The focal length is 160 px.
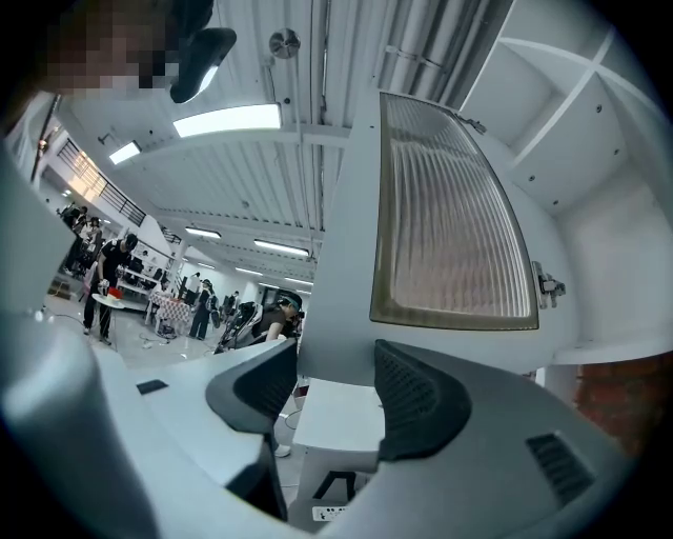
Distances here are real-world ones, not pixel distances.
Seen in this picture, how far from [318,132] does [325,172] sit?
23.68 inches

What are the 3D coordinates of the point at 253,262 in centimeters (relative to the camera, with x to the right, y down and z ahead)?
(-237.1, -9.9, 421.4)

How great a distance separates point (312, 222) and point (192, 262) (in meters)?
4.349

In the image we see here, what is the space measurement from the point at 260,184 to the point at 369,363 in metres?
2.605

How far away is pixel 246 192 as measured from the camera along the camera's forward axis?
7.330 ft

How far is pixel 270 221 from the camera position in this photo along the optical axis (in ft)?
9.768

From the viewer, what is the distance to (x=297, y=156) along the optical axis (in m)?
1.571

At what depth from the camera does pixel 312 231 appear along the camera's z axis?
118.96 inches

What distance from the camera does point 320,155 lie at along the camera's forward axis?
154.3 cm

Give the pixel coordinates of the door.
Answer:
[447,210]

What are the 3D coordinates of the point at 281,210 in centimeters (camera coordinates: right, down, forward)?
(-97.2, -97.0, 258.4)

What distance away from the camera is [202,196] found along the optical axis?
238.3 centimetres

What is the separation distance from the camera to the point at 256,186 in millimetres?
2107

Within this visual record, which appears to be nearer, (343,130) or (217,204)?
(343,130)

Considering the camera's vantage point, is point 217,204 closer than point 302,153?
No

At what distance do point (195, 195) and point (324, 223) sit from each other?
2.666m

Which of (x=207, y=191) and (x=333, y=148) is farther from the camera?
(x=207, y=191)

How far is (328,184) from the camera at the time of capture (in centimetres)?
194.8
